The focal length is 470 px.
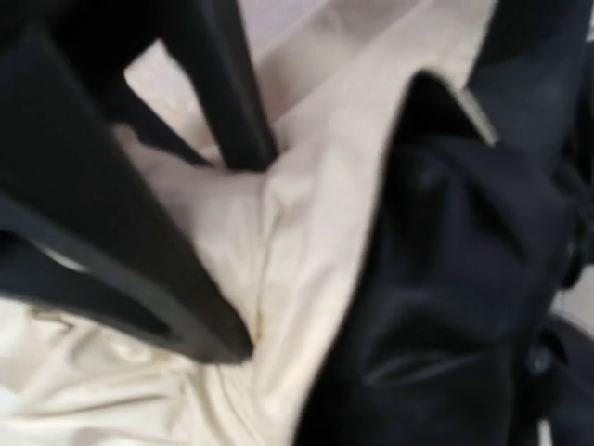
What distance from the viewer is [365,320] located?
2.73 inches

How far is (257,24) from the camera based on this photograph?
0.239 meters

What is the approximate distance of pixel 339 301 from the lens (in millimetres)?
71

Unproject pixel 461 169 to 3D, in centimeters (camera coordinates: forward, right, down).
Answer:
(7.9, 2.9, -0.9)

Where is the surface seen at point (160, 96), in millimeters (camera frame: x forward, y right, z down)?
(236, -69, -66)

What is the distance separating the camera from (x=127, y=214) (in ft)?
0.221

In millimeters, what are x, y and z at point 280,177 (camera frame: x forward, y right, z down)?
(92, -2, -9)

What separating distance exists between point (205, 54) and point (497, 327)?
79 millimetres

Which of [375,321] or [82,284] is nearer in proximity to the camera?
[375,321]

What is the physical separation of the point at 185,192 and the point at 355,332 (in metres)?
0.044

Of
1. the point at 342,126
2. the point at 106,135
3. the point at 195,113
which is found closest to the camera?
the point at 106,135

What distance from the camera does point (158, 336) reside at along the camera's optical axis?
0.319ft

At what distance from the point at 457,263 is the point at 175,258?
0.147 feet

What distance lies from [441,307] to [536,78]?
7.7 centimetres

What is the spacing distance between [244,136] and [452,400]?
73mm

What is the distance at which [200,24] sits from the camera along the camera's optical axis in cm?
9.5

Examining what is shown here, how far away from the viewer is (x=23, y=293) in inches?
3.49

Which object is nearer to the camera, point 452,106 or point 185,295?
point 185,295

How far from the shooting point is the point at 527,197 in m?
0.074

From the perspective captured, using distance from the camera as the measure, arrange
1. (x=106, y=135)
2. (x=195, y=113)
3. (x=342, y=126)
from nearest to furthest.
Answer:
(x=106, y=135) < (x=342, y=126) < (x=195, y=113)

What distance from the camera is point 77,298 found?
0.093 m

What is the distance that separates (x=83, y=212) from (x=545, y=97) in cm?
10.8

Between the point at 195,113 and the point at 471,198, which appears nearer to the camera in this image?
the point at 471,198
